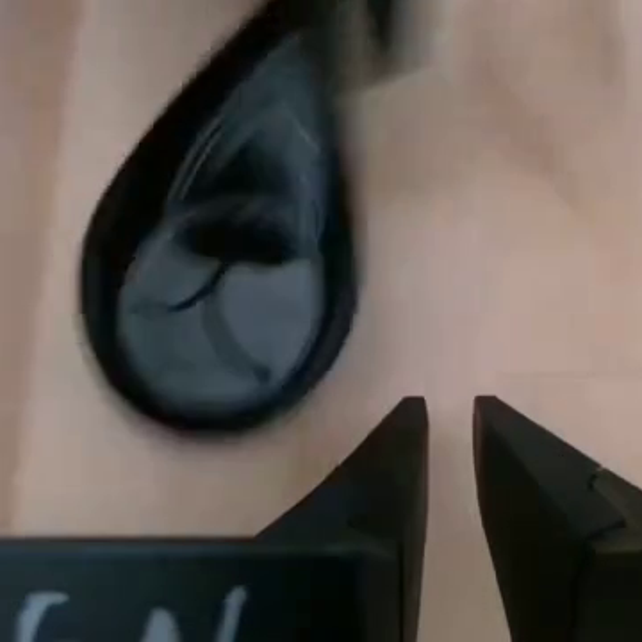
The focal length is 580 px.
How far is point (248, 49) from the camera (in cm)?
13.3
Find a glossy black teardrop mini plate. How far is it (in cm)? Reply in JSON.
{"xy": [222, 293], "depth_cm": 11.8}
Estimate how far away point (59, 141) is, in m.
0.119
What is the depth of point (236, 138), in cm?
12.6
